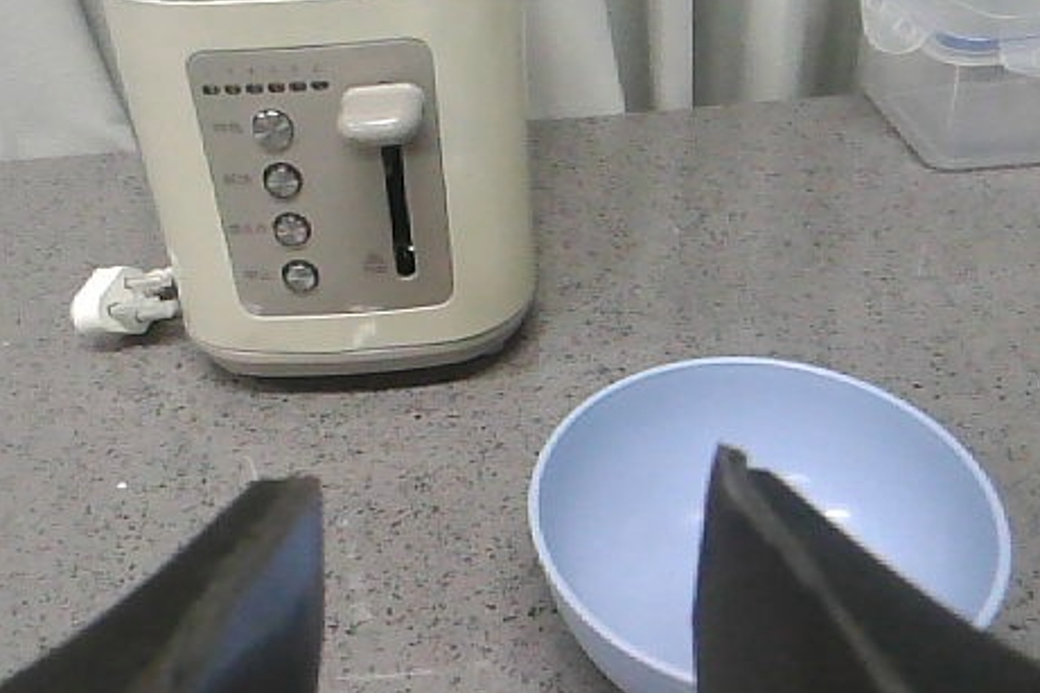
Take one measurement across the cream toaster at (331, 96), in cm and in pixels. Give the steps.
Real span: about 14.1 cm
Edge pixels: (132, 114), (523, 80)
Span in the image = sqrt((523 - 132)^2 + (114 - 80)^2) = 392 px
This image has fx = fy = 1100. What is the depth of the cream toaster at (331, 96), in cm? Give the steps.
Distance = focal length * real span / span in the image = 1100 * 14.1 / 392 = 39.6 cm
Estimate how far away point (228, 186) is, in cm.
40.1
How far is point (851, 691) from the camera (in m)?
0.082
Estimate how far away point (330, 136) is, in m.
0.388
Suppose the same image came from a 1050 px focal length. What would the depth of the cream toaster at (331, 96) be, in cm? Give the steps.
Distance = focal length * real span / span in the image = 1050 * 14.1 / 392 = 37.8 cm
